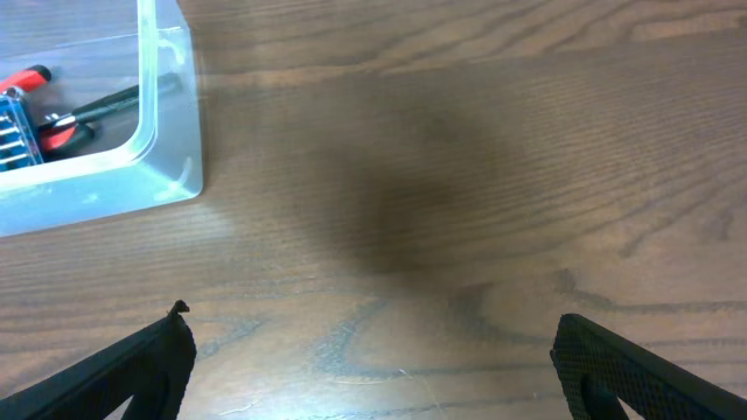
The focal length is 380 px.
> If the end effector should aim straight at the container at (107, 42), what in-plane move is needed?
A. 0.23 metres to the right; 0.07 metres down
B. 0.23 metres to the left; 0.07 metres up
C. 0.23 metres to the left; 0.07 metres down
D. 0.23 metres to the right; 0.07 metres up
B
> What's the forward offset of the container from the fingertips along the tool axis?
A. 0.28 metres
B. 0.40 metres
A
